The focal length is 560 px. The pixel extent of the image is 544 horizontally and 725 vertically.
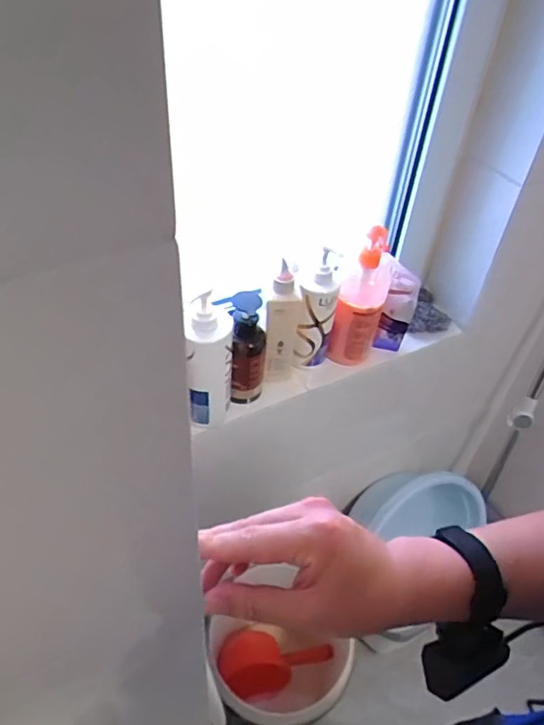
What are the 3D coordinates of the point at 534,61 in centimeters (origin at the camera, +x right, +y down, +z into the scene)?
(38.7, -44.5, 81.7)

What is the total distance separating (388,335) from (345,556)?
0.662 meters

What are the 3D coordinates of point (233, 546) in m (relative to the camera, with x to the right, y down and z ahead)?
(-0.024, 0.114, 0.348)

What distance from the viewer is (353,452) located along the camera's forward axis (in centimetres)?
136.4

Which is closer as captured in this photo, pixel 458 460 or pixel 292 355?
pixel 292 355

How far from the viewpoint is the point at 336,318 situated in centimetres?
90.6

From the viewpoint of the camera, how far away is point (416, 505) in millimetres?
1211

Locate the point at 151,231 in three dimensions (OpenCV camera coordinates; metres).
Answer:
(-0.034, -0.037, 0.158)

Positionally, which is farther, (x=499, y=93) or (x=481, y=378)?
(x=481, y=378)

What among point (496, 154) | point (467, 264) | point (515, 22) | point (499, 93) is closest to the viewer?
point (515, 22)

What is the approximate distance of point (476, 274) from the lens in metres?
1.203

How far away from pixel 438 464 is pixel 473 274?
498 millimetres

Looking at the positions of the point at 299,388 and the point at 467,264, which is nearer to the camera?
the point at 299,388

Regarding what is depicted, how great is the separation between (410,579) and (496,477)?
105.7 cm

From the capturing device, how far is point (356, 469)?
1385 mm

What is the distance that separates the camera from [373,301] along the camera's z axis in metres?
0.918

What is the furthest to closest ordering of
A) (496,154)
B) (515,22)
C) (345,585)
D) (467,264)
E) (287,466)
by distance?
1. (287,466)
2. (467,264)
3. (496,154)
4. (515,22)
5. (345,585)

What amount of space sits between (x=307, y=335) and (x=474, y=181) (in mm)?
455

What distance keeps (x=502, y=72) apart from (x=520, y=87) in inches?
2.64

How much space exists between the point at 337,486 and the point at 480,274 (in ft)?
2.010

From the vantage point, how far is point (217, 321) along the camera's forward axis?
0.721 metres

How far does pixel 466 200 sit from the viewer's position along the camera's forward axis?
3.510 feet

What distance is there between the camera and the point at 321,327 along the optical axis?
0.875m
